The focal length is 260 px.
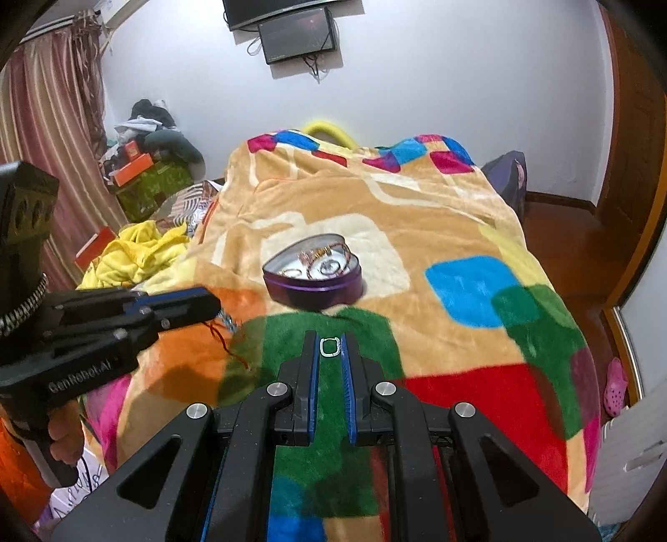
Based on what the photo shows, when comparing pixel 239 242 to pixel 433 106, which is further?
pixel 433 106

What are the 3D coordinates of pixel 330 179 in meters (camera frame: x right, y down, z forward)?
(0.009, -0.166, 0.420)

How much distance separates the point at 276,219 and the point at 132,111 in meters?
1.998

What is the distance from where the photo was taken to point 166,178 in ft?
4.656

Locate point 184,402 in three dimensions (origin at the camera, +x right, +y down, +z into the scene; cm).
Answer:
(-11.4, 10.2, 16.9)

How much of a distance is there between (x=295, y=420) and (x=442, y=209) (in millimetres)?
360

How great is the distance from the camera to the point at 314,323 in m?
0.234

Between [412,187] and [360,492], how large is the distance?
61.3cm

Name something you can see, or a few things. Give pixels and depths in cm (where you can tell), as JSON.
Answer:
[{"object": "colourful patchwork blanket", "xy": [458, 233], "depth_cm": 29.4}, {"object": "small silver ring", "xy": [329, 347]}, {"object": "screen", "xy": [296, 33]}]

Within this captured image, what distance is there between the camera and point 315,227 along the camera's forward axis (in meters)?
0.363

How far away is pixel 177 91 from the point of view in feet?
3.975

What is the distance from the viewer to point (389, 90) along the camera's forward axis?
110.3 centimetres

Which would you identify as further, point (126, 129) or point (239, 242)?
point (126, 129)

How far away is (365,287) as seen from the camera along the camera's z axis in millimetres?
259

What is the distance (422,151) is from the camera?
2.141ft

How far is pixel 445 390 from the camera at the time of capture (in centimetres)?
15.4

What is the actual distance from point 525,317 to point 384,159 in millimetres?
673

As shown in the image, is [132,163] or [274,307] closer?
[274,307]
